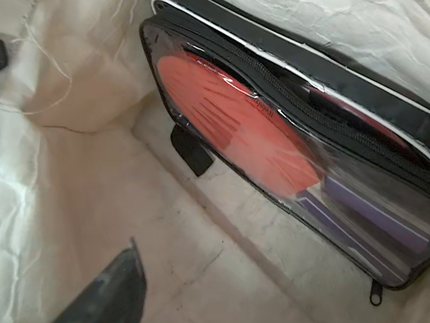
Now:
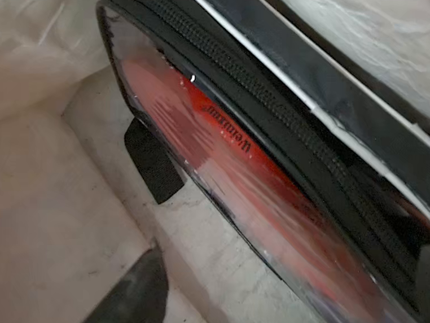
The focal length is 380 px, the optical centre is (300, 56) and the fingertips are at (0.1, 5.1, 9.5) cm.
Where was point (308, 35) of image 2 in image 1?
[245, 21]
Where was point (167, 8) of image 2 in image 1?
[176, 19]
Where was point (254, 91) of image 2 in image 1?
[230, 50]
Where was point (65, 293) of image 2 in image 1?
[144, 229]
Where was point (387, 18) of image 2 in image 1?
out of view
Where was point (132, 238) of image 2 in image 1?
[182, 196]
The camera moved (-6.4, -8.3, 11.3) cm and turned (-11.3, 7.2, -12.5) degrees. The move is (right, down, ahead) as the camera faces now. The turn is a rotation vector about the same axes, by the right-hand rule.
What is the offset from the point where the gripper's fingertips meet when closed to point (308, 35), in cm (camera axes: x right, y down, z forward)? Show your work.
In image 1: (245, 21)
Lens distortion: small
With the camera's turn undone = (245, 21) rotated by (11.3, -7.2, 12.5) degrees = (210, -76)
Shift in y = -76 - 35 = -111 px
Pixels from centre = -76 - 56 = -132 px
Depth = (focal length · move down - pixels from centre · move ahead) / shift = (380 · (-8.3) - (-132) · 11.3) / (-111) = (-3154 - (-1491.6)) / (-111) = -1662.4 / (-111) = 15.0 cm
Right of the camera = (x - centre x) · depth / focal length = (308 - 300) · 15.0 / 380 = 0.3 cm
Down from the camera = (y - centre y) · depth / focal length = (35 - 56) · 15.0 / 380 = -0.8 cm
Offset = (right, down, depth) - fingertips = (0.3, -0.8, 15.0) - (0.1, 5.1, 9.5) = (0.2, -5.9, 5.5) cm
Is that point where the fingertips would close? no
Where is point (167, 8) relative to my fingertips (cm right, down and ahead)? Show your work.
In image 1: (176, 19)
Lens distortion: small
With the camera's turn undone = (176, 19) rotated by (11.3, -7.2, 12.5) degrees = (134, -97)
Shift in y = -97 - 8 = -105 px
Pixels from centre = -97 - 56 = -153 px
Depth = (focal length · move down - pixels from centre · move ahead) / shift = (380 · (-8.3) - (-153) · 11.3) / (-105) = (-3154 - (-1728.9)) / (-105) = -1425.1 / (-105) = 13.6 cm
Right of the camera = (x - centre x) · depth / focal length = (167 - 300) · 13.6 / 380 = -4.8 cm
Down from the camera = (y - centre y) · depth / focal length = (8 - 56) · 13.6 / 380 = -1.7 cm
Offset = (right, down, depth) - fingertips = (-4.8, -1.7, 13.6) - (0.1, 5.1, 9.5) = (-4.9, -6.8, 4.1) cm
Is that point where the fingertips would close? no
